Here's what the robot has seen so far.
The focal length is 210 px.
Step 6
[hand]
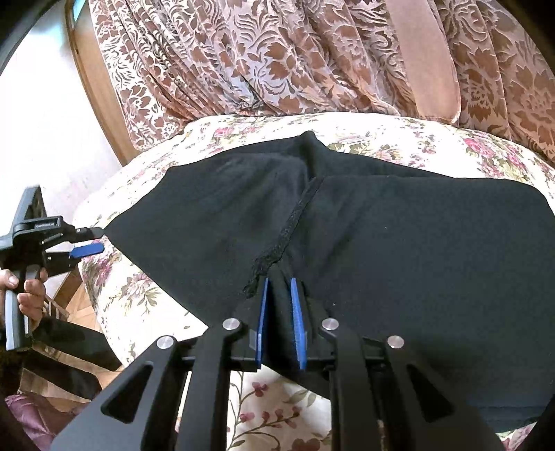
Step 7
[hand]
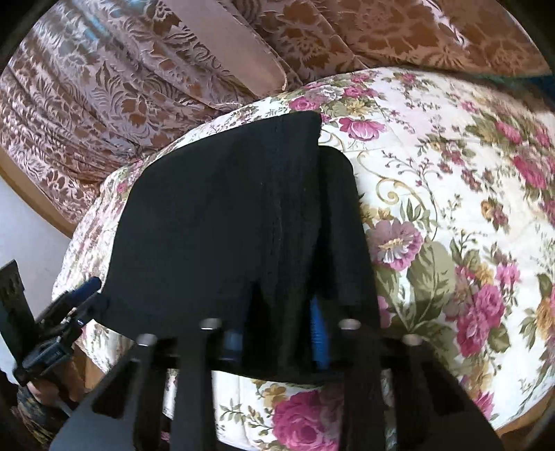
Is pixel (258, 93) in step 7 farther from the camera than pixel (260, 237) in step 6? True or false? True.
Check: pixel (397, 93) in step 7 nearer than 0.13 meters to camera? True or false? False.
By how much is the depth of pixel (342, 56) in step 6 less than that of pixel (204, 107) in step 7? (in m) 0.160 meters.
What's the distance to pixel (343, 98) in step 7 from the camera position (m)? 0.299 meters.
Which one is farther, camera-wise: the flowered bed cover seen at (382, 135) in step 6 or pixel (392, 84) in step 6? Pixel (392, 84) in step 6.
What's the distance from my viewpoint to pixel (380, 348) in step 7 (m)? 0.062 meters.
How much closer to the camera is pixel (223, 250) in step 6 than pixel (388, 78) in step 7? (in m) 0.119 meters.
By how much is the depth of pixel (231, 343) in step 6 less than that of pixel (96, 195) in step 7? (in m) 0.627 meters.
